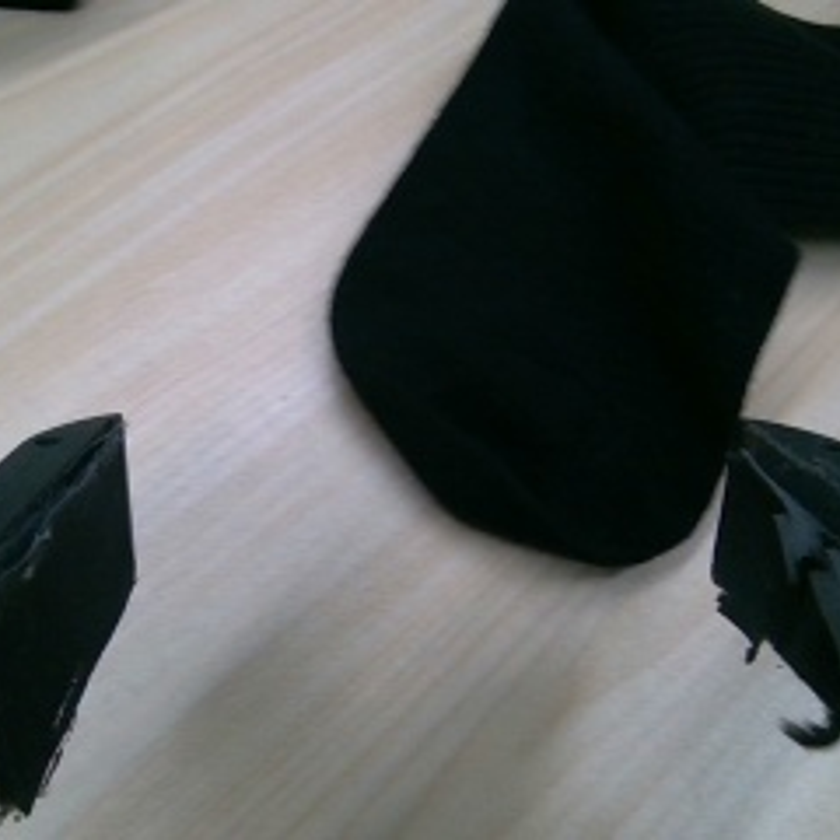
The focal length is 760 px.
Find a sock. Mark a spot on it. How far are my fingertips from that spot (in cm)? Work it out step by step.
Where the fingertips would meet: pixel (422, 470), depth ≈ 11.4 cm
Sock: pixel (554, 302), depth ≈ 15.6 cm
Forward = object depth - fingertip depth = 15.6 - 11.4 = 4.2 cm
Right of the fingertips ≈ 3.1 cm
Down from the fingertips ≈ -3.2 cm
Straight-line distance = sqrt(forward^2 + right^2 + down^2) = sqrt(4.2^2 + 3.1^2 + (-3.2)^2) = 6.1 cm
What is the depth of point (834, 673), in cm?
7.3
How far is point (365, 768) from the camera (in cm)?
11.8
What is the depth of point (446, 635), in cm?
12.8
